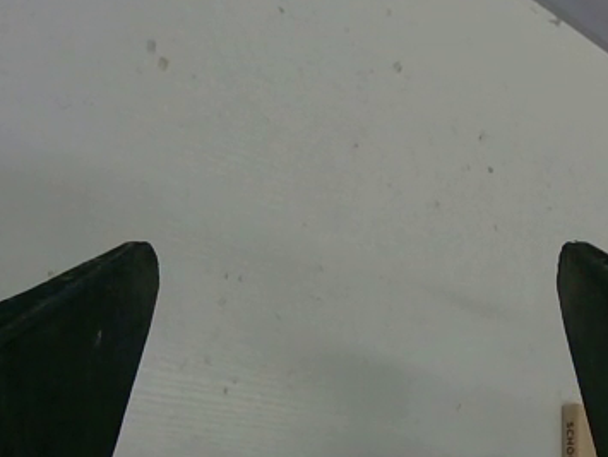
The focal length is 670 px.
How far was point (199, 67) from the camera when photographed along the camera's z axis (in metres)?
0.389

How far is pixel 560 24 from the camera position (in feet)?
2.035

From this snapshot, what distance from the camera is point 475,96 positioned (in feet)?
1.696

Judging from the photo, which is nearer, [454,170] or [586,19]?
[454,170]

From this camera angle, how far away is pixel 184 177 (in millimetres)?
367

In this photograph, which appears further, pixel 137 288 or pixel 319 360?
pixel 319 360

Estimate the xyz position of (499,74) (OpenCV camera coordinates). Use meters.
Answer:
(0.165, -0.130, 0.542)

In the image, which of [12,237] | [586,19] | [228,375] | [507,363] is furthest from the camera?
[586,19]

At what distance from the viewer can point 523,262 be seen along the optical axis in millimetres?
494

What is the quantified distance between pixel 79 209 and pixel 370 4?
264 millimetres

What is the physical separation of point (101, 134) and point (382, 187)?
0.589 feet

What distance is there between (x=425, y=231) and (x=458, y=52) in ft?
0.544

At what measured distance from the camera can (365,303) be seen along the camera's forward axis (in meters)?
0.408

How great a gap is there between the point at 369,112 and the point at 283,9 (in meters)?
0.088

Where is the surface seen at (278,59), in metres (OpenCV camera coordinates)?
(-0.016, -0.107, 0.421)

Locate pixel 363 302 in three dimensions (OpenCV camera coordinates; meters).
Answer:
(0.037, 0.044, 0.408)

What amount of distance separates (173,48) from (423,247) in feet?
0.661

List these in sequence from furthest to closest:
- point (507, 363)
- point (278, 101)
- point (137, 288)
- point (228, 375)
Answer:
point (507, 363), point (278, 101), point (228, 375), point (137, 288)

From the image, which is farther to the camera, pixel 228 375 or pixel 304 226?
pixel 304 226

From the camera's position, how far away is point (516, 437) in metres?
0.446

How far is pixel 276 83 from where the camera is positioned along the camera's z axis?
0.416 meters

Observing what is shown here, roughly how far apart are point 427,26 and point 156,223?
10.94 inches

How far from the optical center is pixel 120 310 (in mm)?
138
